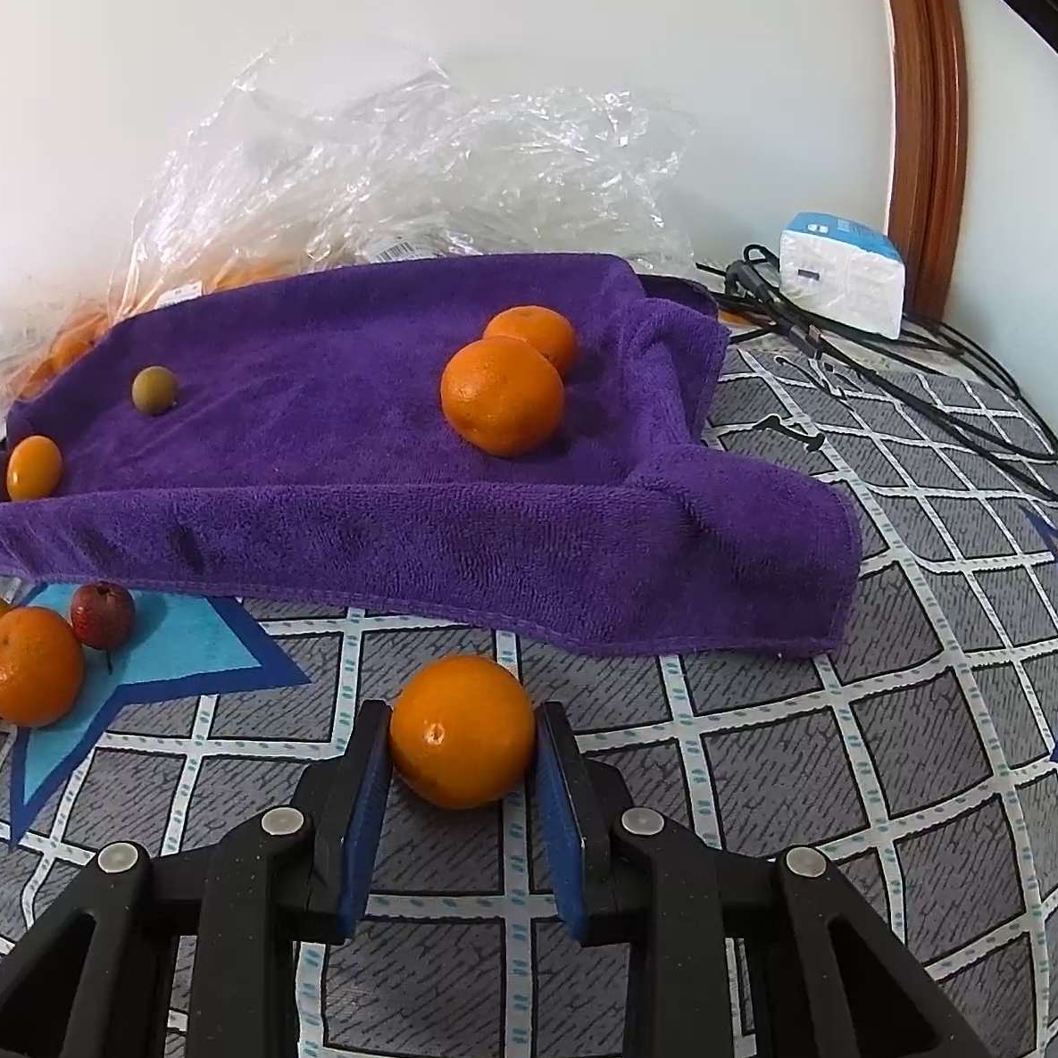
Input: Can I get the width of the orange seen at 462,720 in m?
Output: 0.028 m
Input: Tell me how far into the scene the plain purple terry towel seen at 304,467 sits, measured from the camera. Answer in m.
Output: 0.201 m
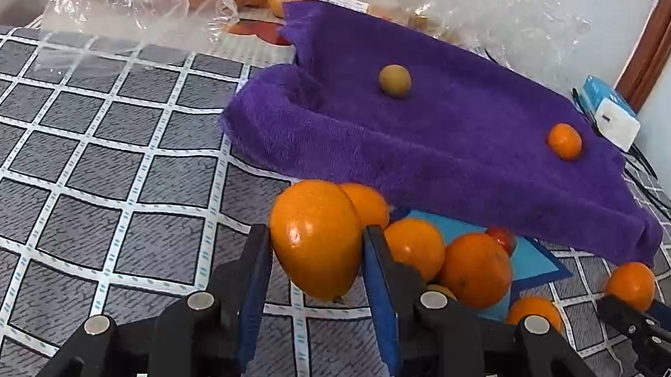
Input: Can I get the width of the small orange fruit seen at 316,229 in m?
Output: 0.029 m
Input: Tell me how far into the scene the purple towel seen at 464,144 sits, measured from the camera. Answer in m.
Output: 0.257 m
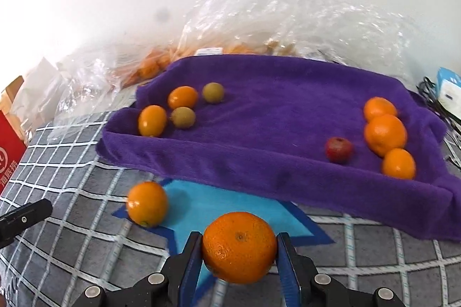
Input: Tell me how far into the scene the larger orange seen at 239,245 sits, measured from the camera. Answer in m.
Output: 0.101 m
